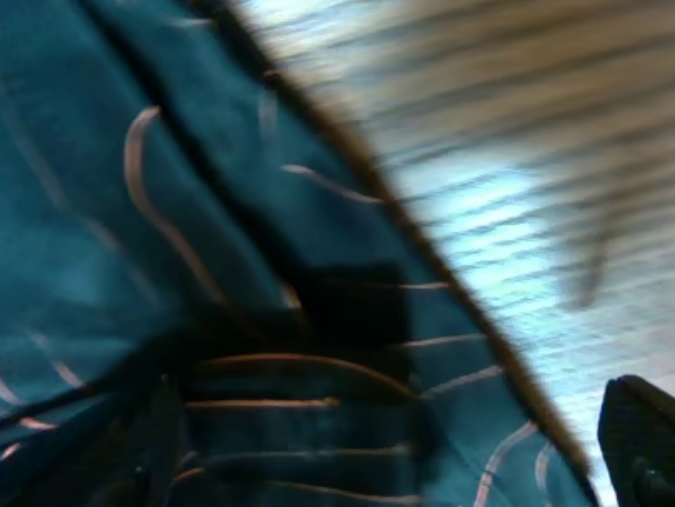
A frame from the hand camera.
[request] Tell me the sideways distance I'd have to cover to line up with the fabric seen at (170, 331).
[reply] Left 43 mm
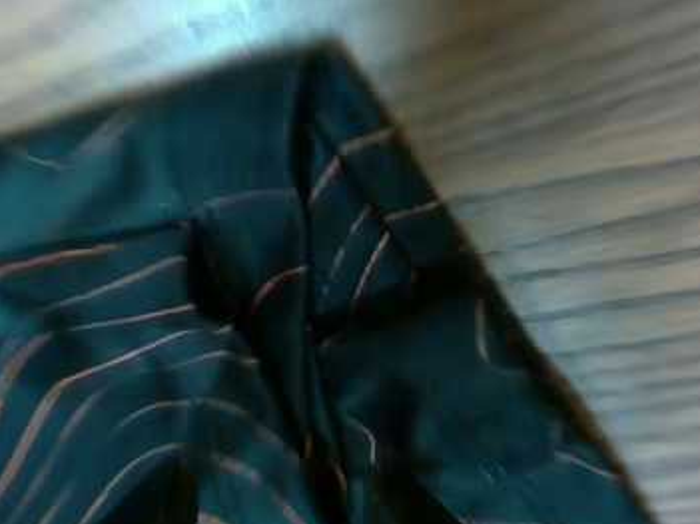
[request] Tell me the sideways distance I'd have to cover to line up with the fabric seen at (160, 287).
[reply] Left 23 mm
